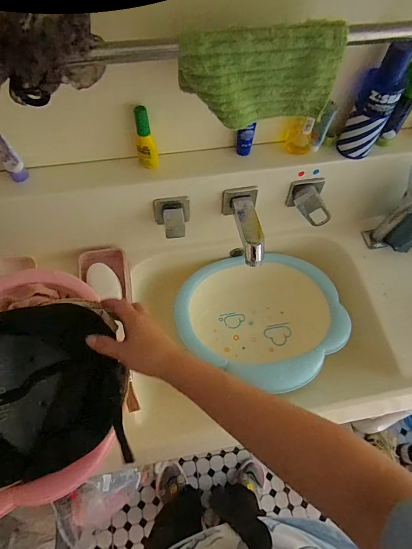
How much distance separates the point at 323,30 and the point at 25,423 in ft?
1.798

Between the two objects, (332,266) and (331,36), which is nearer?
(331,36)

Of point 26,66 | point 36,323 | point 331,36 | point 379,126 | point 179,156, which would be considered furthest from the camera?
point 179,156

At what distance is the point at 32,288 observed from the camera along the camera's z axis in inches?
20.27

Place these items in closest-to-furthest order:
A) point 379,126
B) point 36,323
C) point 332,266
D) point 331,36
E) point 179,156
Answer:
point 331,36
point 36,323
point 379,126
point 179,156
point 332,266

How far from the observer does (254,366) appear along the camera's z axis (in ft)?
1.849

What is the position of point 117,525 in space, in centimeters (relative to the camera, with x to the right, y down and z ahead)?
(-29.1, 82.6, 111.9)

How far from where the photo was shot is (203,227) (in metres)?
0.692

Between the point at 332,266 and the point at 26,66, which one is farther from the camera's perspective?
the point at 332,266

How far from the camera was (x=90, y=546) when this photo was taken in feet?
3.610

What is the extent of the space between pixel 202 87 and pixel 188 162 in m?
0.258

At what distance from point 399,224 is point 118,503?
1198 millimetres

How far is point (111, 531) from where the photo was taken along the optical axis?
44.05 inches

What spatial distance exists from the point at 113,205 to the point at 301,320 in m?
0.458

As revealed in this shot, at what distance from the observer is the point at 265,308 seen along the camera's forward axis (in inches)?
30.07

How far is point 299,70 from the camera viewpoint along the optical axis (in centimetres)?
38.4

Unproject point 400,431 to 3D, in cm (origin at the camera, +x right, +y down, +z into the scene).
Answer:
(75.4, 61.1, 132.1)

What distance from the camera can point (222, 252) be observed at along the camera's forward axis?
71.0 centimetres

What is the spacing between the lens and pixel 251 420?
0.328 meters

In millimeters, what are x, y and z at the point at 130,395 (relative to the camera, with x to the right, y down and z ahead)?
(-99, 159, 449)

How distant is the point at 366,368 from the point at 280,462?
1.370 ft

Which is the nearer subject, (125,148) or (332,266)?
(125,148)

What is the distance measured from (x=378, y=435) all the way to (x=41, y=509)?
1.148 meters
